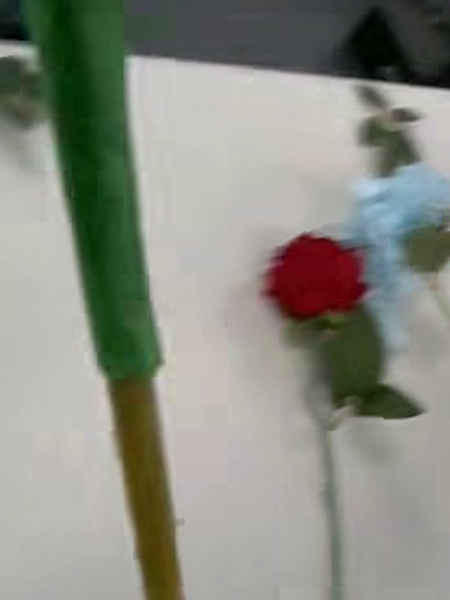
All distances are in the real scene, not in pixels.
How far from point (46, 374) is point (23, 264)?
0.078m

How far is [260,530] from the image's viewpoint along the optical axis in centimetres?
41.8

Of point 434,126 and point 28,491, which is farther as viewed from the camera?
point 434,126

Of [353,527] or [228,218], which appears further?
[228,218]

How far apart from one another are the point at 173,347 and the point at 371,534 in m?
0.202

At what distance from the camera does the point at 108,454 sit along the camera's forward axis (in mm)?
385

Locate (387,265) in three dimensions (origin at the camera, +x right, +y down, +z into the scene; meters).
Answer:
(0.130, -0.027, 0.518)

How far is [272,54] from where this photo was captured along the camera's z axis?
221.1 centimetres

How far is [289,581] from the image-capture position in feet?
1.353

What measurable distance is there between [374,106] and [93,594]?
24.69 inches

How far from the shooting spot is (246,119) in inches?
24.40

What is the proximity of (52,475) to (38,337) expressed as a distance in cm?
8.8

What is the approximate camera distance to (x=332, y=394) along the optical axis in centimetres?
50.8

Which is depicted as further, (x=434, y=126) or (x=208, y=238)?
(x=434, y=126)

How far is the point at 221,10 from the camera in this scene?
218.7cm

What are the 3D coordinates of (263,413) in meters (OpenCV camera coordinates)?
(0.028, 0.084, 0.465)

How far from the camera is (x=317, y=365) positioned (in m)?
0.518
